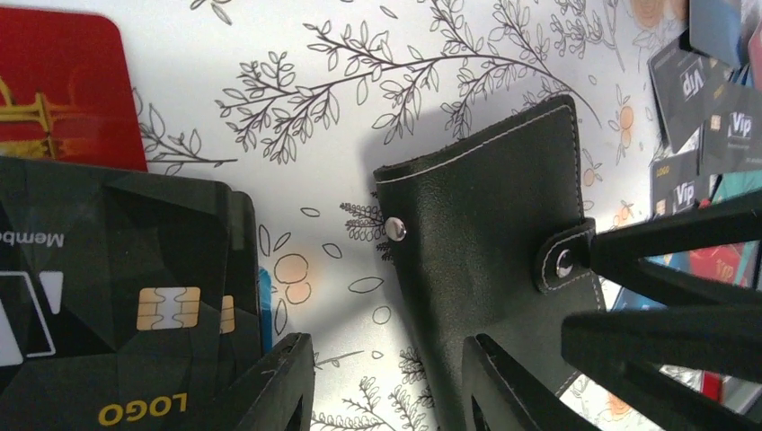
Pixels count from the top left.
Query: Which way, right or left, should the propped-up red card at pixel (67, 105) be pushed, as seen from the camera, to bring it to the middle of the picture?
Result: Right
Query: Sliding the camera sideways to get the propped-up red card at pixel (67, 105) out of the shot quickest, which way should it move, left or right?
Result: Right
